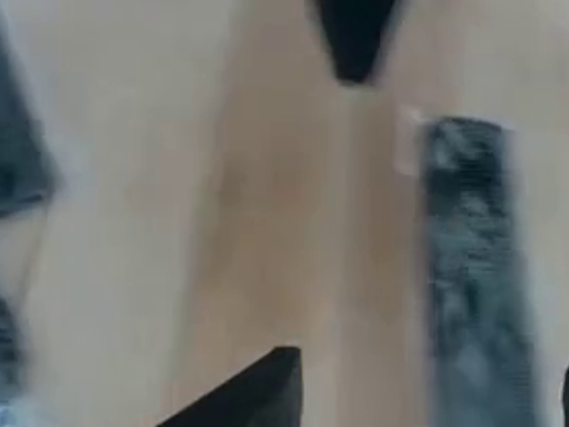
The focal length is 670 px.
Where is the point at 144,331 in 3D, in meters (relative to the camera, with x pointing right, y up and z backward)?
(-0.038, -0.033, -0.188)

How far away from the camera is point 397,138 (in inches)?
8.71

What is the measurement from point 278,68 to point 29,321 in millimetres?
116

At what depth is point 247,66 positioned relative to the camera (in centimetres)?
24.2

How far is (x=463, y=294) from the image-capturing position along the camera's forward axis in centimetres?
18.9

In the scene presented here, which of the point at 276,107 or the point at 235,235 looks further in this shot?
the point at 276,107

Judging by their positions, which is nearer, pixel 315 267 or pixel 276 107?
pixel 315 267

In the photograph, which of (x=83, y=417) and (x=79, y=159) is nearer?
(x=83, y=417)

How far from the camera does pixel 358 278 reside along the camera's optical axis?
0.194 m

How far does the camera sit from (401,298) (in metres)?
0.189

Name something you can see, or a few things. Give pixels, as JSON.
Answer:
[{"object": "clear packet", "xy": [483, 323]}]

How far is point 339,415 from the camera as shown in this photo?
0.172 meters

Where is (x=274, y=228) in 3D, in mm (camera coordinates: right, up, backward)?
(-2, -5, -204)

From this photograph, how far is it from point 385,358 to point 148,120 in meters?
0.112

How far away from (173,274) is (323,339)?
1.89 inches

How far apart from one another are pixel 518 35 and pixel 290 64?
3.41 inches

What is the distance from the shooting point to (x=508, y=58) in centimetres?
24.0

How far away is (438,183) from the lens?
0.211 metres
